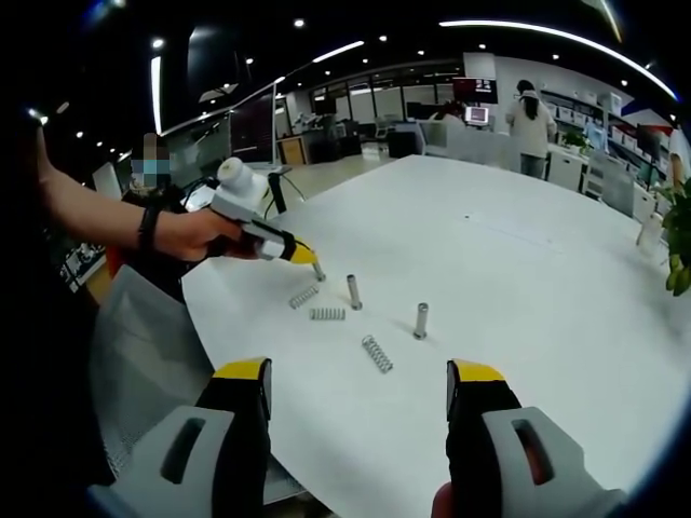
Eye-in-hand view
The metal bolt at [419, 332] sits 11 inches from the camera.
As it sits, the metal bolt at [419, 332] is 2 inches tall.
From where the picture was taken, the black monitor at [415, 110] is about 167 inches away.
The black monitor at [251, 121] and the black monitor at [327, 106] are 209 inches apart.
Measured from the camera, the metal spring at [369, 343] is 11 inches away.
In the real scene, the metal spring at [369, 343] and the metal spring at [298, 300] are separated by 6 inches, point to point.
